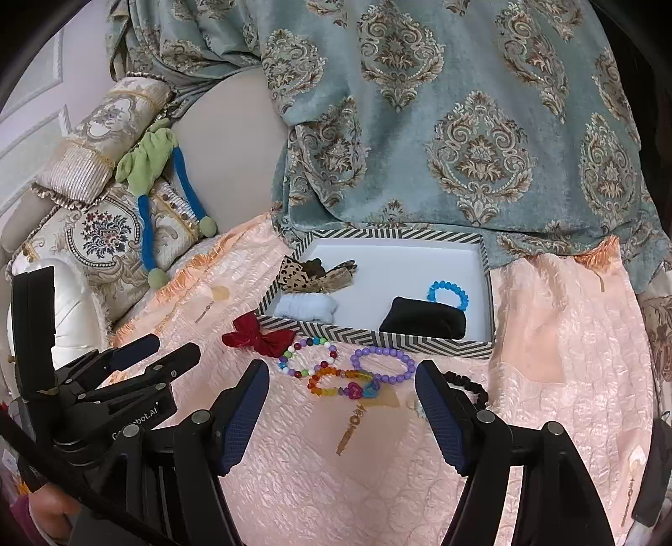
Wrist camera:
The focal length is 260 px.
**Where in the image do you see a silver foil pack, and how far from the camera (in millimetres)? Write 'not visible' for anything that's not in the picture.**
not visible

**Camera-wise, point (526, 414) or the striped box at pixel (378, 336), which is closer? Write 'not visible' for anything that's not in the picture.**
Point (526, 414).

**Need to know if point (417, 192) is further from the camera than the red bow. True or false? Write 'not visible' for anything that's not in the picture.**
True.

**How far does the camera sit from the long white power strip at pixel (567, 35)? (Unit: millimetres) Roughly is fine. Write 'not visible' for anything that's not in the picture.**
not visible

